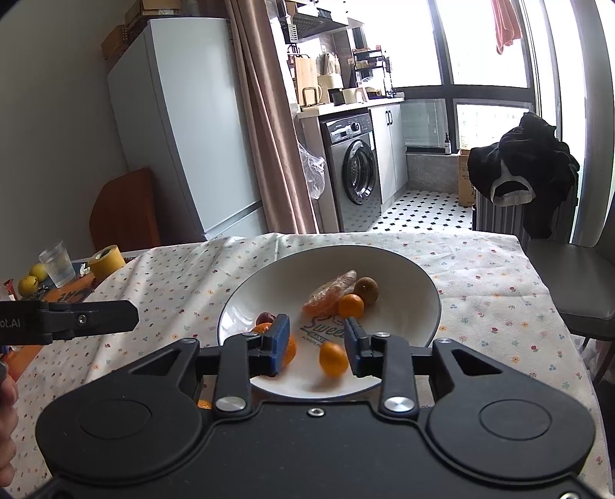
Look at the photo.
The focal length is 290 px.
Question: Pixel <361, 152>: less than 30 inches from camera? Return JSON.
Answer: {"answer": false}

Question: Need to know how much deeper pixel <458, 31> is than pixel <377, 302>. Use inches. Return JSON.
Answer: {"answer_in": 53.6}

Question: depth from camera for pixel <92, 403>
Use inches. Return JSON.
Answer: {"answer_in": 1.8}

